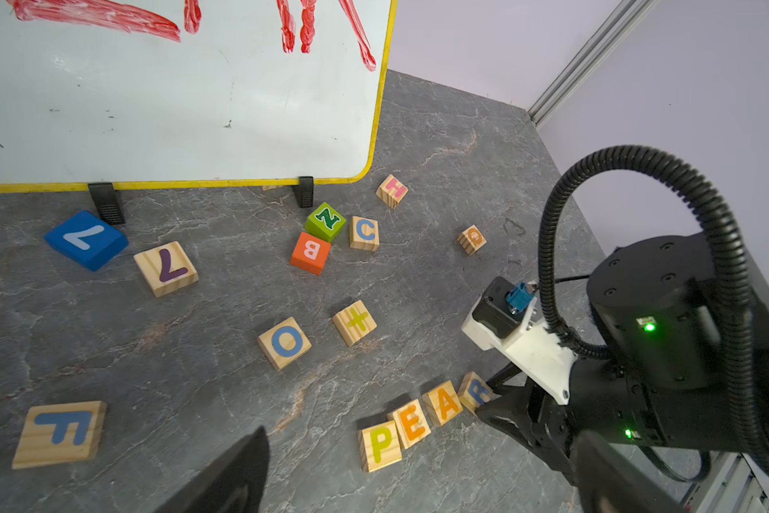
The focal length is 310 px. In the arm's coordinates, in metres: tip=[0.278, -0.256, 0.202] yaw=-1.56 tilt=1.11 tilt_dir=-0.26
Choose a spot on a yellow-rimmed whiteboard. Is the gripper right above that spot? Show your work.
Yellow-rimmed whiteboard: pixel (146, 94)
Spot straight below the gripper: (292, 474)
Error right in the image ~ -0.159 m
Error up in the image ~ 0.214 m
Image right, in the arm's axes = (cos(yaw), sin(yaw)) = (cos(-1.56), sin(-1.56)) = (0.011, -1.000)
Image up, in the arm's axes = (-sin(yaw), cos(yaw)) = (1.000, 0.011)
Move = error right * image right + error up * image up = -0.159 * (0.011, -1.000) + 0.214 * (1.000, 0.011) = (0.212, 0.161) m
Goal = tip + move = (0.278, -0.256) + (0.212, 0.161) = (0.490, -0.095) m
Length of the move = sqrt(0.212**2 + 0.161**2) = 0.266 m
Lined up (within 0.02 m)? 0.266 >= 0.02, so no
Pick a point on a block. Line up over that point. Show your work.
Block: pixel (62, 429)
Spot straight below the gripper: (292, 474)
Error right in the image ~ -0.136 m
Error up in the image ~ 0.019 m
Image right, in the arm's axes = (cos(yaw), sin(yaw)) = (cos(-1.56), sin(-1.56)) = (0.011, -1.000)
Image up, in the arm's axes = (-sin(yaw), cos(yaw)) = (1.000, 0.011)
Move = error right * image right + error up * image up = -0.136 * (0.011, -1.000) + 0.019 * (1.000, 0.011) = (0.018, 0.136) m
Goal = tip + move = (0.278, -0.256) + (0.018, 0.136) = (0.296, -0.120) m
Length of the move = sqrt(0.018**2 + 0.136**2) = 0.137 m
Lined up before the move (within 0.02 m)? 0.137 >= 0.02, so no
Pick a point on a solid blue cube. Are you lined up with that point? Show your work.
Solid blue cube: pixel (84, 237)
Spot straight below the gripper: (292, 474)
Error right in the image ~ -0.174 m
Error up in the image ~ 0.134 m
Image right, in the arm's axes = (cos(yaw), sin(yaw)) = (cos(-1.56), sin(-1.56)) = (0.011, -1.000)
Image up, in the arm's axes = (-sin(yaw), cos(yaw)) = (1.000, 0.011)
Move = error right * image right + error up * image up = -0.174 * (0.011, -1.000) + 0.134 * (1.000, 0.011) = (0.132, 0.175) m
Goal = tip + move = (0.278, -0.256) + (0.132, 0.175) = (0.410, -0.081) m
Length of the move = sqrt(0.132**2 + 0.175**2) = 0.219 m
Lined up (within 0.02 m)? 0.219 >= 0.02, so no
